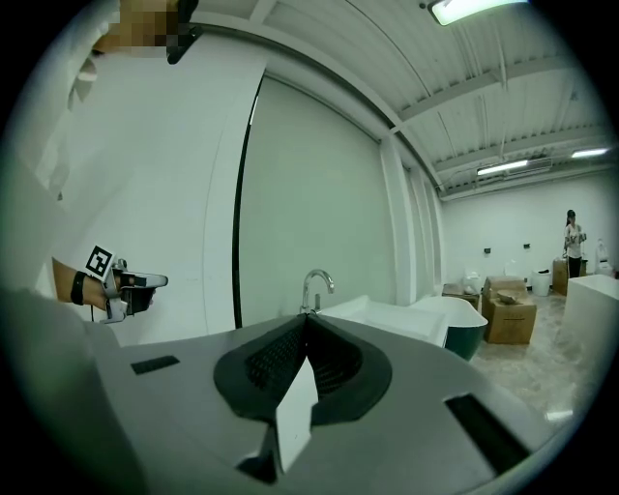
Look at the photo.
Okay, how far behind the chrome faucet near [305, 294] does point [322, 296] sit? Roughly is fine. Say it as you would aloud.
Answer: Thirty-two centimetres.
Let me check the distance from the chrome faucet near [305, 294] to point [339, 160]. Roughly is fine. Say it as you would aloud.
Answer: One hundred fourteen centimetres.
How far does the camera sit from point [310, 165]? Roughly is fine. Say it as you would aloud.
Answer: Ninety-four centimetres.
